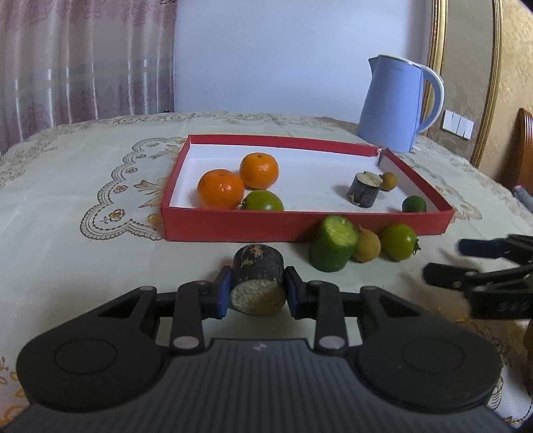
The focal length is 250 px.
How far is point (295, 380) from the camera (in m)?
0.047
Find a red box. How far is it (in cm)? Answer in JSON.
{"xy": [306, 163], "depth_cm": 35.6}
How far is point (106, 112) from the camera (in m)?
0.792
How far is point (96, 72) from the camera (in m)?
0.669
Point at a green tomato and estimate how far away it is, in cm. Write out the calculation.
Position in the image: (260, 199)
Endpoints: (243, 199), (280, 200)
Size in pixels = √((280 - 243)² + (200 - 199)²) = 37 px
Physical size ≈ 3.1 cm
Distance = focal length × physical size / size in pixels = 250 × 3.1 / 37 = 20.9 cm
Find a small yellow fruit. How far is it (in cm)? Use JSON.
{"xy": [367, 250], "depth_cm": 18.9}
